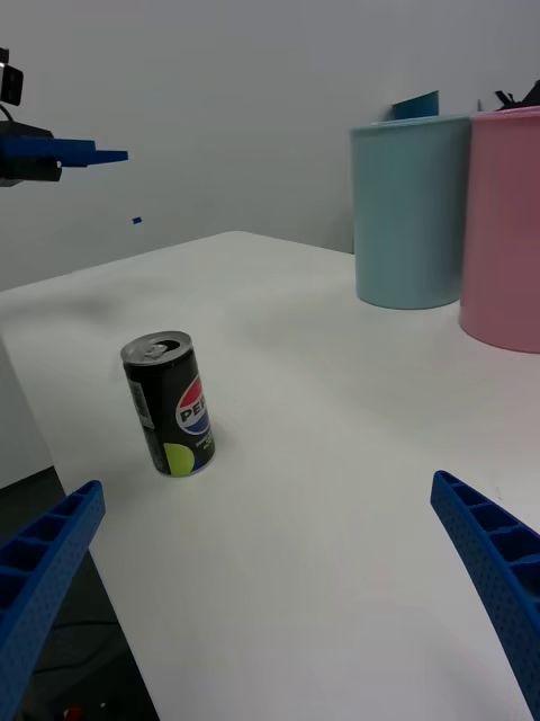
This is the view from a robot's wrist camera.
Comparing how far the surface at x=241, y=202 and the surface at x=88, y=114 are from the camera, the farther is the surface at x=241, y=202.
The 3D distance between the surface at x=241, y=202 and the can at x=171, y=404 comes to 59 inches.
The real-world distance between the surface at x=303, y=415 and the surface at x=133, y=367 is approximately 7 inches.
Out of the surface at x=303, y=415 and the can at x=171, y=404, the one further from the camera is the surface at x=303, y=415.
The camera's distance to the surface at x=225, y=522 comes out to 12 inches.
